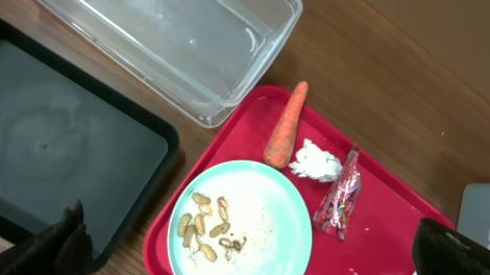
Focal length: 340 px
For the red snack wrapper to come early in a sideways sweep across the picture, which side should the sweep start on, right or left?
right

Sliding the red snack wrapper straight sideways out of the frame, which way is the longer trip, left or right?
left

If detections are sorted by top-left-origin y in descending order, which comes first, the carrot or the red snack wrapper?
the red snack wrapper

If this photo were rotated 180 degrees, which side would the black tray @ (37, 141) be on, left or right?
right

